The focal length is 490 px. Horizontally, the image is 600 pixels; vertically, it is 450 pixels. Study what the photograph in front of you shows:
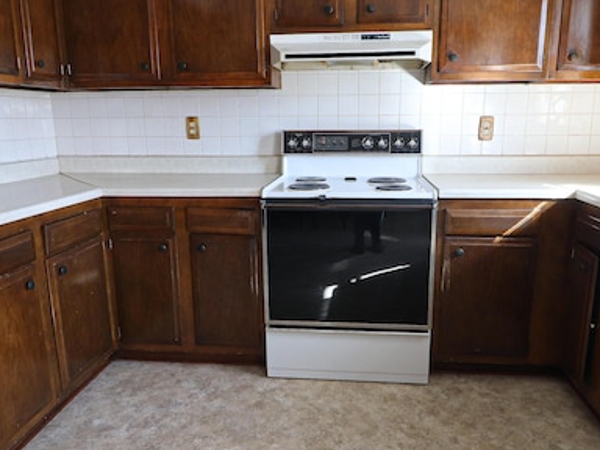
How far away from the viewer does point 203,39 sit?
236cm

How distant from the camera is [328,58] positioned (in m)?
2.29

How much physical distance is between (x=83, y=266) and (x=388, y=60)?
1.70 m

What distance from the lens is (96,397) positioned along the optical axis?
7.32 ft

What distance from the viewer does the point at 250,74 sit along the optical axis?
236 cm

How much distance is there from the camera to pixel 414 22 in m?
2.20

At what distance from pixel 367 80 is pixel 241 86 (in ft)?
2.20

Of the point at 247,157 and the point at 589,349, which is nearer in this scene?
the point at 589,349

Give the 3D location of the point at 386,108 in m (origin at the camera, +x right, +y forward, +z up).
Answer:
(0.46, 2.59, 0.62)

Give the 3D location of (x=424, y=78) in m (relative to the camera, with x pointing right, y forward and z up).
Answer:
(0.64, 2.50, 0.75)

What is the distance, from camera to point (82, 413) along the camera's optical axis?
212 cm

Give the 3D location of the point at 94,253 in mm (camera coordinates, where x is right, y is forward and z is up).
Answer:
(-932, 2260, -130)

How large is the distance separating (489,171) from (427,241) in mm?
763

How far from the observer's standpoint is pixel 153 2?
2353 millimetres

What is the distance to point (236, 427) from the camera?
2.00 metres

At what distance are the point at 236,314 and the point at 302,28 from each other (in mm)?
1388

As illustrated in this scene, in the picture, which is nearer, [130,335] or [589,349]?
[589,349]

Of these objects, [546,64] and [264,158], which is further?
[264,158]

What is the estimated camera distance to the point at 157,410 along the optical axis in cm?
213

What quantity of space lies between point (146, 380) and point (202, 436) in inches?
21.7

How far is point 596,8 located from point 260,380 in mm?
2276
